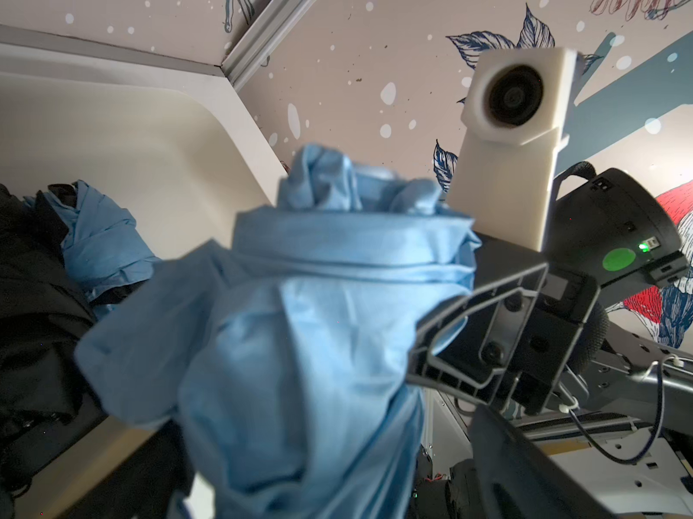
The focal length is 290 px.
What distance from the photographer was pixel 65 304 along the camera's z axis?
155mm

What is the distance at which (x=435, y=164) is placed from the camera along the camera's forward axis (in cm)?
57.2

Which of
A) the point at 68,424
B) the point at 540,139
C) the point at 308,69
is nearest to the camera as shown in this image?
the point at 540,139

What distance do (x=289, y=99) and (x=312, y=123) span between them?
0.223 ft

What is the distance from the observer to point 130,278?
0.211 metres

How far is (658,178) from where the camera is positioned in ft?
1.581

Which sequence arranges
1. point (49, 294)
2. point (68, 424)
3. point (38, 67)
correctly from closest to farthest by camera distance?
point (49, 294) < point (68, 424) < point (38, 67)

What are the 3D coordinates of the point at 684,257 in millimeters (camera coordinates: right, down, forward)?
(196, -1, 176)

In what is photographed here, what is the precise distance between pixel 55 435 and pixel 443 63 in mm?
634

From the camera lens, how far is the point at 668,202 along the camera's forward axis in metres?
0.492

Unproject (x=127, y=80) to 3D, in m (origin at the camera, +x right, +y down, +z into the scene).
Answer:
(-0.279, -0.214, 0.357)

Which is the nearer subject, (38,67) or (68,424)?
(68,424)

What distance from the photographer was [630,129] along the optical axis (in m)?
0.469

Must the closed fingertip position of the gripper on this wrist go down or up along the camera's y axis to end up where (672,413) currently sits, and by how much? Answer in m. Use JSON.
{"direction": "down", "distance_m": 0.069}

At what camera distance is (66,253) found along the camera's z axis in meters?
0.195

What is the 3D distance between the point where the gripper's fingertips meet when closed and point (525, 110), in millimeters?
136

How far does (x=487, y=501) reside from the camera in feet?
0.294

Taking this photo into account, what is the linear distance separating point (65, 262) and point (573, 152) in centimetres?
67.2

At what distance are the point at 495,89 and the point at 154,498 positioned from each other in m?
0.180

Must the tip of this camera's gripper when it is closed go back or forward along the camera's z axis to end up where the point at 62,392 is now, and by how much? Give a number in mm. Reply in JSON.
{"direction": "forward", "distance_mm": 62}

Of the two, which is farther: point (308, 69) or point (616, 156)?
point (308, 69)

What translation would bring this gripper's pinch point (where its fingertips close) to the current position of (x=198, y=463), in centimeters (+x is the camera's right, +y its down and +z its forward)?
(-3.1, -0.5, -3.0)

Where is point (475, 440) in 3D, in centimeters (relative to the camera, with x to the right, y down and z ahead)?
(4.2, 5.5, 9.7)

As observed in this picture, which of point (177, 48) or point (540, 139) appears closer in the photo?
point (540, 139)

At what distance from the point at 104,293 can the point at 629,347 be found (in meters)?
0.395

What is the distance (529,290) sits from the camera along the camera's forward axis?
107mm

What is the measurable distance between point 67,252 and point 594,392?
393 millimetres
